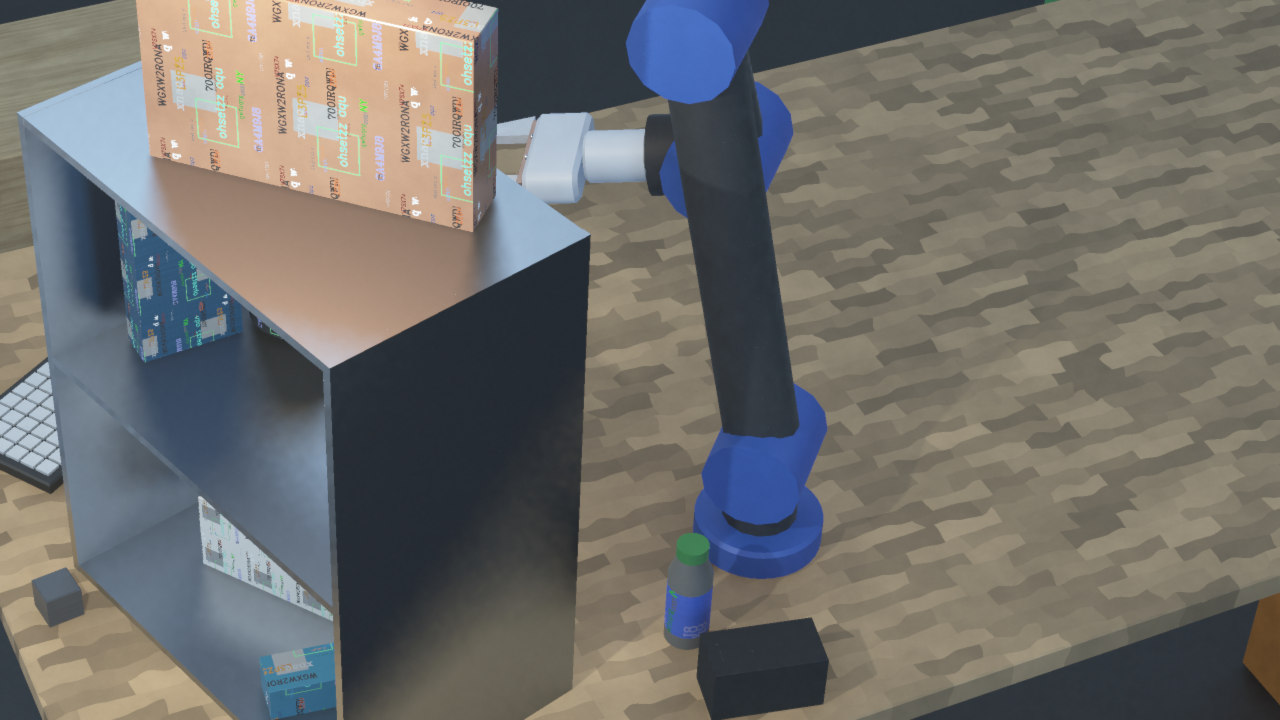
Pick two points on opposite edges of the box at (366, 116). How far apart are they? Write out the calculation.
Physical size: about 29.2 cm
Endpoints: (146, 116), (496, 116)
Size in the image = 496 - 146 = 350 px
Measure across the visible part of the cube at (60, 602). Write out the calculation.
Physical size: about 4.6 cm
Endpoints: (49, 574), (67, 620)
Size in the image = sqrt((67 - 49)^2 + (620 - 574)^2) = 49 px
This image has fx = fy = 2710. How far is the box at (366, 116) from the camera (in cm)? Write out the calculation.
Depth = focal length * physical size / size in the image = 2710 * 29.2 / 350 = 226.1 cm
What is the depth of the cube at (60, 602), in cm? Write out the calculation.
Depth = focal length * physical size / size in the image = 2710 * 4.6 / 49 = 254.4 cm
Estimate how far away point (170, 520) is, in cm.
262.5
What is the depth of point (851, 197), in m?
3.091
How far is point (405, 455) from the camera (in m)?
2.133
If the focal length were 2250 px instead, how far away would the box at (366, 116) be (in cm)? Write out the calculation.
Depth = focal length * physical size / size in the image = 2250 * 29.2 / 350 = 187.7 cm
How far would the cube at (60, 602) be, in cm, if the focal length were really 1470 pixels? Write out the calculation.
Depth = focal length * physical size / size in the image = 1470 * 4.6 / 49 = 138.0 cm
